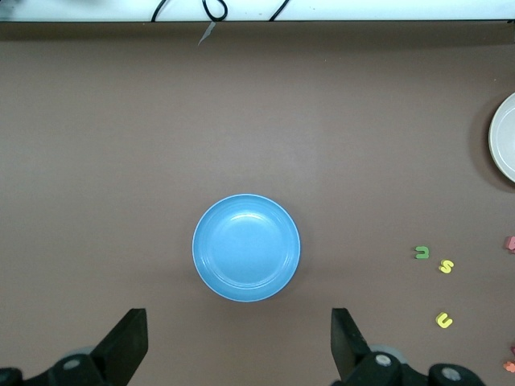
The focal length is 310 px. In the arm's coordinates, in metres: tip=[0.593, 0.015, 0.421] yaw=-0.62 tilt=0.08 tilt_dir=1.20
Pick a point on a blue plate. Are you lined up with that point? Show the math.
Blue plate: at (245, 237)
Where the gripper would land: (259, 227)
Error right in the picture ≈ -0.026 m
Error up in the picture ≈ -0.020 m
Picture right, in the arm's axes = (cos(yaw), sin(yaw)) = (cos(-0.62), sin(-0.62)) = (0.814, -0.581)
Picture up, in the arm's axes = (-sin(yaw), cos(yaw)) = (0.581, 0.814)
Move = error right × picture right + error up × picture up = -0.026 × (0.814, -0.581) + (-0.020) × (0.581, 0.814) = (-0.033, -0.001) m
New position = tip + move = (0.593, 0.015) + (-0.033, -0.001) = (0.560, 0.014) m
Length of the move = √((-0.033)² + (-0.001)²) = 0.033 m
Lined up (within 0.02 m)? 0.033 ≥ 0.02, so no
